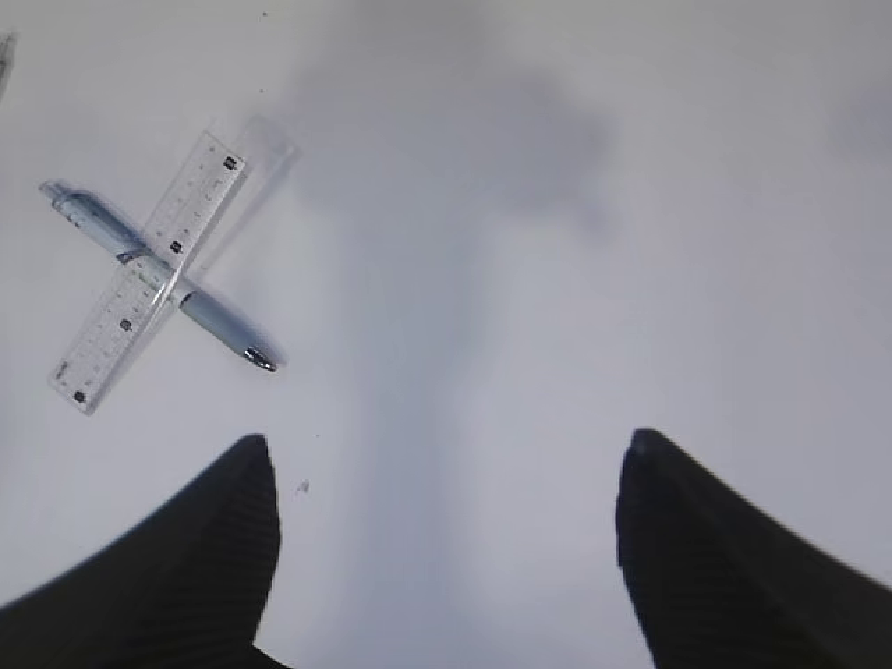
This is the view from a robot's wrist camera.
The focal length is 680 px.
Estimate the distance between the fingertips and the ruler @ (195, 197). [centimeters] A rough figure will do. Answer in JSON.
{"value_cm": 25}
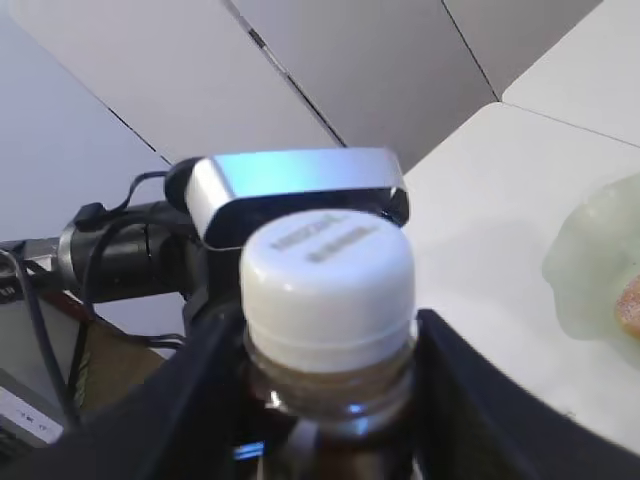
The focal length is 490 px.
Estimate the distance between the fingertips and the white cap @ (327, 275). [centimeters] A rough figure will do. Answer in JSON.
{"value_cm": 4}
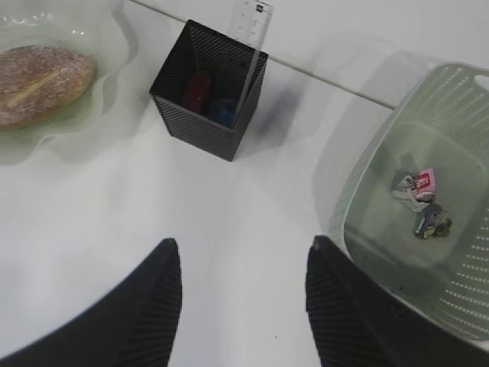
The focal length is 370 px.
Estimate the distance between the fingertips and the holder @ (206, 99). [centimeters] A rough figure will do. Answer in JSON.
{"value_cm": 26}
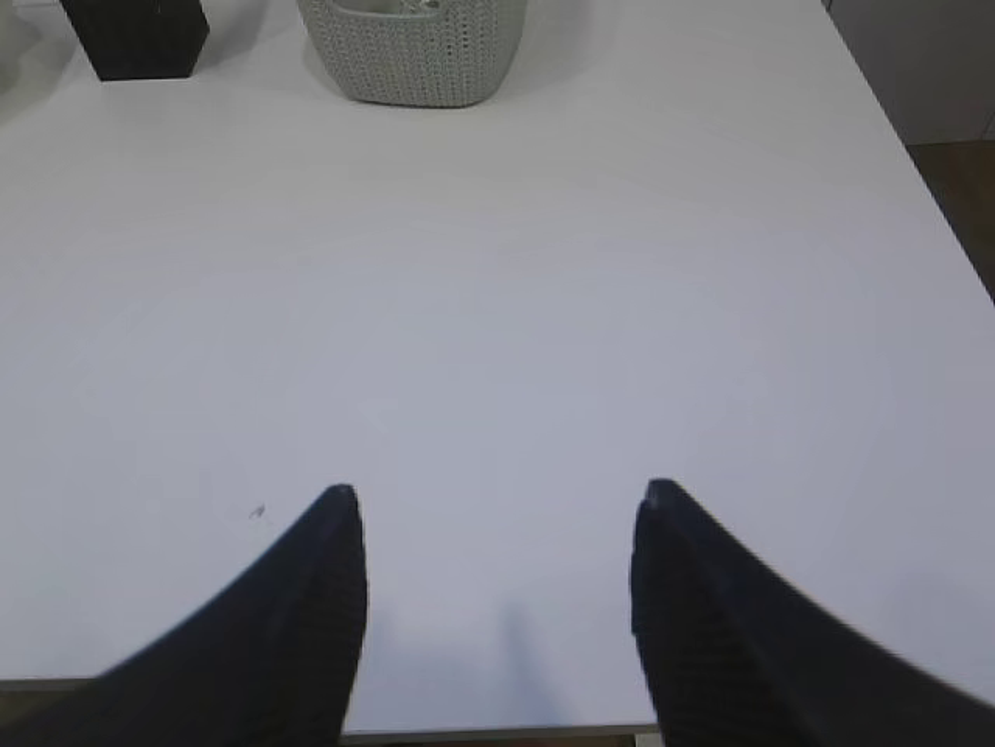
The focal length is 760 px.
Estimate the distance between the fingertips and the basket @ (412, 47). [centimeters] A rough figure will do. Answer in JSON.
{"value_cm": 45}
